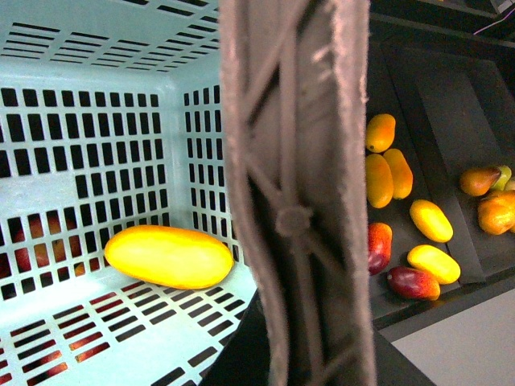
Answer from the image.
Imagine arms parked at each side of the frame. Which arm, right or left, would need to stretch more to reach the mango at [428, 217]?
left

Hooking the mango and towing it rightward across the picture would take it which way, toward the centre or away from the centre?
away from the centre

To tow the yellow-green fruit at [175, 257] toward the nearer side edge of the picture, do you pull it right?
no

